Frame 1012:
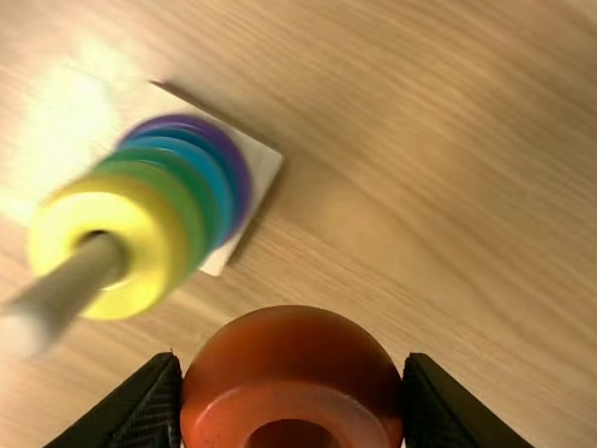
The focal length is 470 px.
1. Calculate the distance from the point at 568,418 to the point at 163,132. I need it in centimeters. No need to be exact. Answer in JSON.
{"result_cm": 34}
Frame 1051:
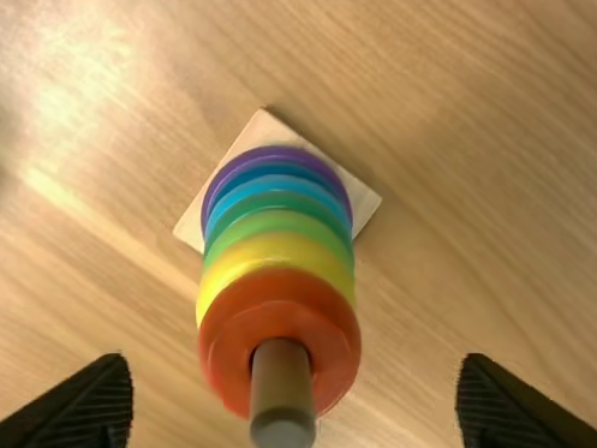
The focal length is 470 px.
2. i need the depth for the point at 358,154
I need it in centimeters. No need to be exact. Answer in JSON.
{"result_cm": 26}
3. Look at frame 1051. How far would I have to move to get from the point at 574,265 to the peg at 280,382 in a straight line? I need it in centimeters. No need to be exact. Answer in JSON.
{"result_cm": 26}
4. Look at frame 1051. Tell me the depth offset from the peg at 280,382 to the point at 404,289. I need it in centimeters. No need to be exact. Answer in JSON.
{"result_cm": 19}
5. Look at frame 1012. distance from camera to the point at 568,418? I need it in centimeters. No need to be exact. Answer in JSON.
{"result_cm": 34}
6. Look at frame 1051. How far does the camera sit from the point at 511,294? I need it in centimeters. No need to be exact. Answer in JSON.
{"result_cm": 30}
